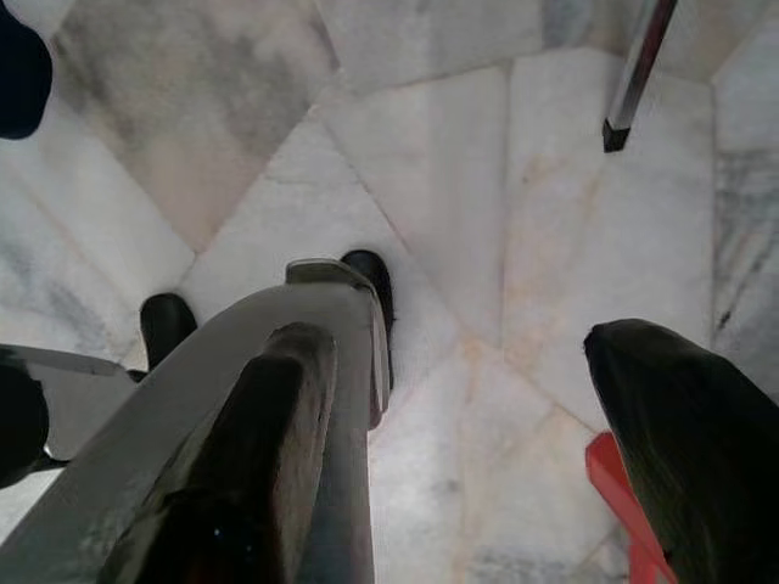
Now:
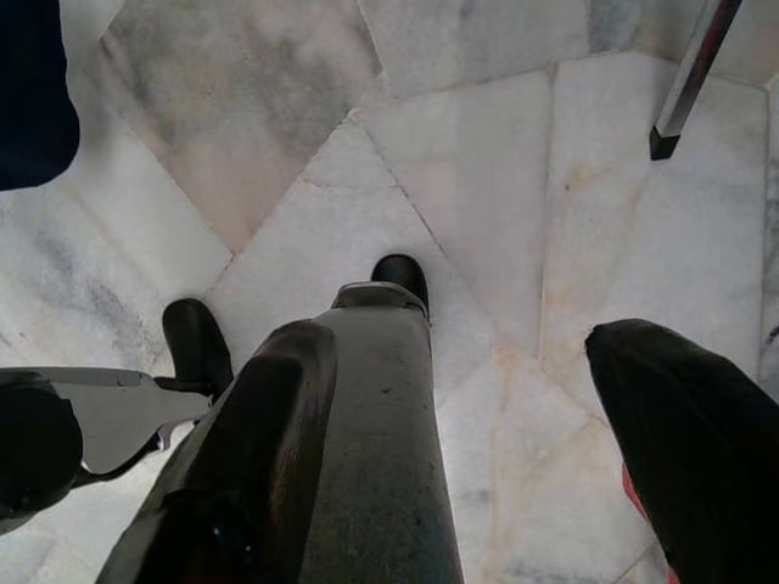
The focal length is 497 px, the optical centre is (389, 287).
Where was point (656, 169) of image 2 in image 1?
[610, 161]
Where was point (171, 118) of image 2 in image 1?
[128, 117]
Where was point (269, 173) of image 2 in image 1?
[230, 171]
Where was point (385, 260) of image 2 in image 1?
[348, 256]
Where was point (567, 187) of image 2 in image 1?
[525, 181]
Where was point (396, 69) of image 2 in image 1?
[354, 66]
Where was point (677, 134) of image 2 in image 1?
[627, 126]
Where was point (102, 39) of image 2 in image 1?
[55, 36]
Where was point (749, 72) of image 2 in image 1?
[695, 67]
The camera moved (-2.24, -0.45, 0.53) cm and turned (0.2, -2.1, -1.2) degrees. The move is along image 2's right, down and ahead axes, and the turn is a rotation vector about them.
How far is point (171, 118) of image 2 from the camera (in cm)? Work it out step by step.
In image 1: (128, 117)
Lens distortion: small
With the camera's turn undone = (128, 117) rotated by (-0.2, 2.1, 1.2) degrees = (155, 117)
Shift in x = 155 - 171 = -16 px
Pixels from centre = 155 - 389 = -234 px
Depth = (focal length * move right - pixels from centre * move ahead) / shift = (497 * (-2.24) - (-234) * 0.53) / (-16) = (-1113.28 - (-124.02)) / (-16) = -989.26 / (-16) = 61.8 cm
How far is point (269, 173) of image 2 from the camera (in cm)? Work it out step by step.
In image 1: (230, 171)
Lens distortion: small
With the camera's turn undone = (230, 171) rotated by (-0.2, 2.1, 1.2) degrees = (252, 171)
Shift in x = 252 - 269 = -17 px
Pixels from centre = 252 - 389 = -137 px
Depth = (focal length * move right - pixels from centre * move ahead) / shift = (497 * (-2.24) - (-137) * 0.53) / (-17) = (-1113.28 - (-72.61)) / (-17) = -1040.67 / (-17) = 61.2 cm
